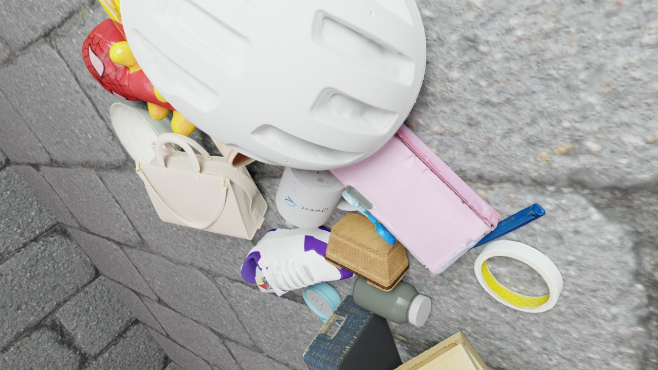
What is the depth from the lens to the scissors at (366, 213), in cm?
58.3
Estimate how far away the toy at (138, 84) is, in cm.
71.3
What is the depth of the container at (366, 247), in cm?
65.7
